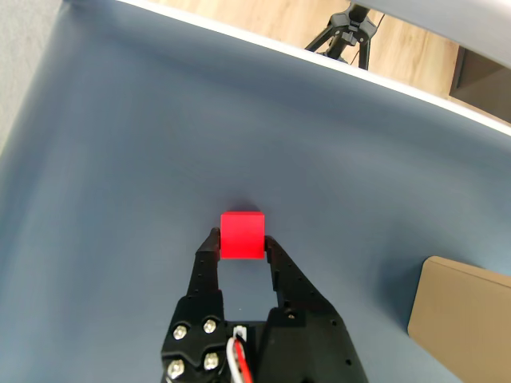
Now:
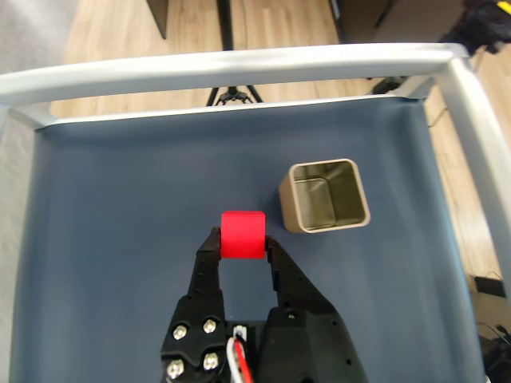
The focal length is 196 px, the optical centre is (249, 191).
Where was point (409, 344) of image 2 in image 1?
out of view
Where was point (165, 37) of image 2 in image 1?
out of view
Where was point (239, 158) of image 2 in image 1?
[379, 157]
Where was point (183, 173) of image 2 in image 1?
[276, 146]
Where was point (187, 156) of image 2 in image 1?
[293, 119]
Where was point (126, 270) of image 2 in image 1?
[144, 267]
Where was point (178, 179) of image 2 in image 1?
[265, 154]
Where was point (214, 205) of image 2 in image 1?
[308, 219]
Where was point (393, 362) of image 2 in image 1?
out of view
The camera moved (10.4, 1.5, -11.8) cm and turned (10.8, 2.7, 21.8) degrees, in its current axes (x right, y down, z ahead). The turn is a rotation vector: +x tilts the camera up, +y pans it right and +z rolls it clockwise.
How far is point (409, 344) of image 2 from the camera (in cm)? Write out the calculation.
In image 1: out of view, so can't triangulate
Depth by eye ≈ 25.5 cm
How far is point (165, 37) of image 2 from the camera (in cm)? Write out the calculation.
In image 1: out of view, so can't triangulate
Depth by eye ≈ 114.5 cm
